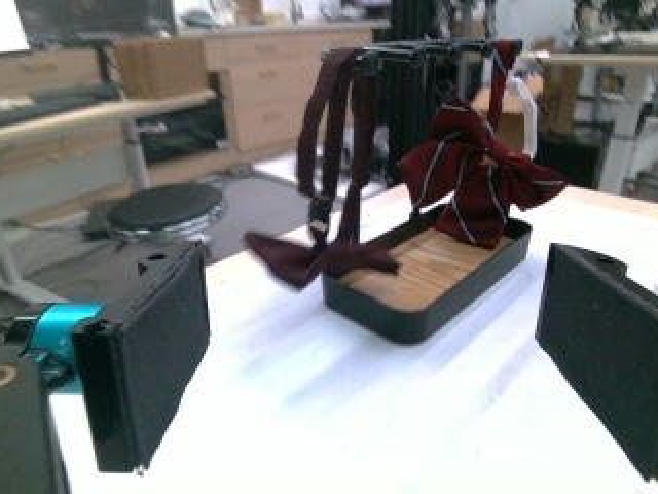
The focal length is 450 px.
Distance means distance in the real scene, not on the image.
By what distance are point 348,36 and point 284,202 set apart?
1.57m

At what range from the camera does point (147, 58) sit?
1.37 meters

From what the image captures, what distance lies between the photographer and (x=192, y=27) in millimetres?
2515

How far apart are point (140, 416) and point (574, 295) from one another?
8.5 centimetres

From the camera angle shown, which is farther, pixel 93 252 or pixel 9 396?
pixel 93 252

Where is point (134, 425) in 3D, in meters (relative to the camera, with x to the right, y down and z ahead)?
(-0.030, 0.028, 0.069)

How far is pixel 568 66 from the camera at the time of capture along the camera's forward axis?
206.9 centimetres

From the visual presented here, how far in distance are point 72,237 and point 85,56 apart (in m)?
0.86

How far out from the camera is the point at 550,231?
474mm

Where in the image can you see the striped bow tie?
(480, 171)

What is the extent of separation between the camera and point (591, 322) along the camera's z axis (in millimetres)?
86

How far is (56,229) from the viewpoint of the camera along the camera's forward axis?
7.030 ft

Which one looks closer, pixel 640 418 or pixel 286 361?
pixel 640 418

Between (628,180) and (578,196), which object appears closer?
(578,196)

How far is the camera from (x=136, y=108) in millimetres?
1330

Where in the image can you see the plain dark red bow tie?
(321, 256)

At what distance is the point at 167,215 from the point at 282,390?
37.63 inches

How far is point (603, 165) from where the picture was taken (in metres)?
1.82

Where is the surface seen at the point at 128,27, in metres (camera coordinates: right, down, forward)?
(-0.729, -0.797, 1.614)
